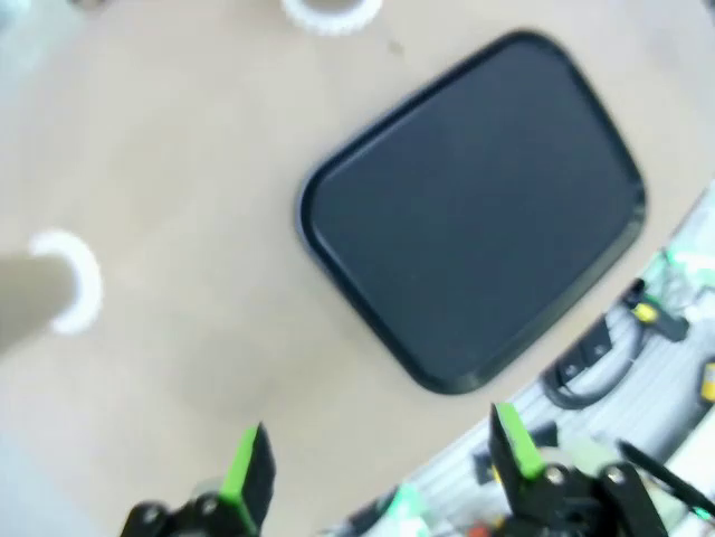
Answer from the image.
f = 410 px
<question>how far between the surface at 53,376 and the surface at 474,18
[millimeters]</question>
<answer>562 millimeters</answer>
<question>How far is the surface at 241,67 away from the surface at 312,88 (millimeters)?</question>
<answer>67 millimeters</answer>
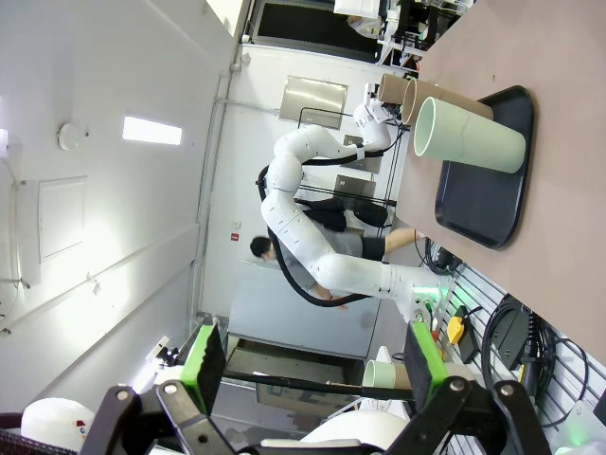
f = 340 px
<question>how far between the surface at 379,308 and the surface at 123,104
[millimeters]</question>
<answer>3808 millimeters</answer>
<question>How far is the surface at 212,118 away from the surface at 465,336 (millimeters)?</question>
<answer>4118 millimeters</answer>
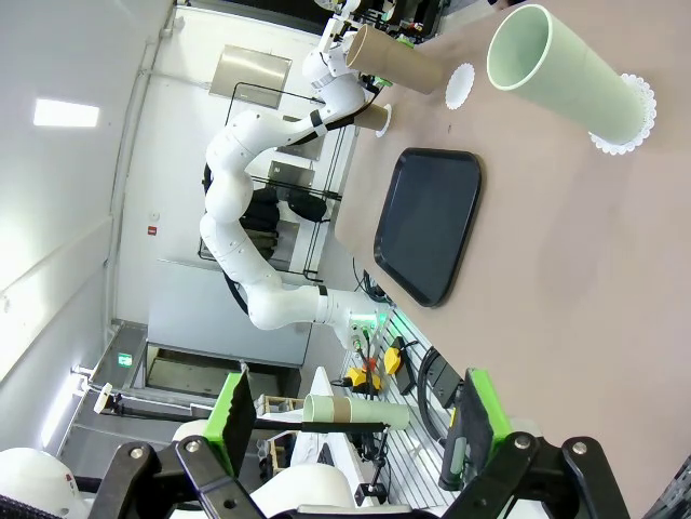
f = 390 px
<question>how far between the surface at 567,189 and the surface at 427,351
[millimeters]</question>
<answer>544 millimeters</answer>
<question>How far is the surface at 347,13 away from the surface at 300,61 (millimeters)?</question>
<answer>1473 millimeters</answer>
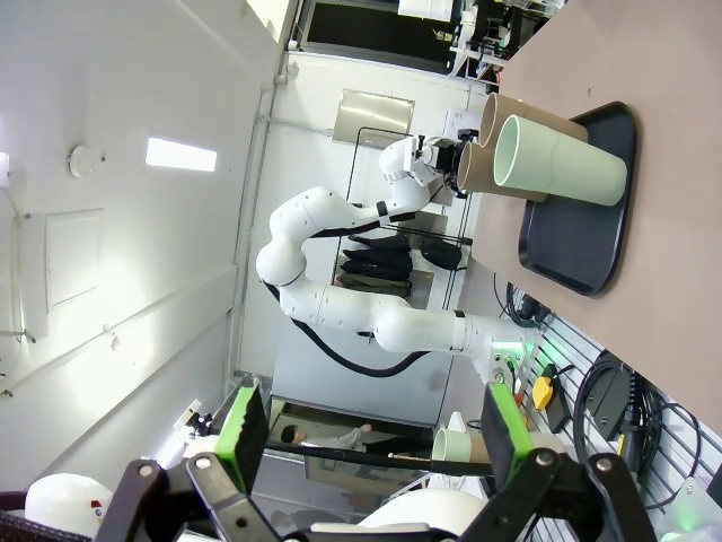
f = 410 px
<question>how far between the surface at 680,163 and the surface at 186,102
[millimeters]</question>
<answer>2968 millimeters</answer>
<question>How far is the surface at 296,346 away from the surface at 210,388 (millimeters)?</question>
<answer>1095 millimeters</answer>
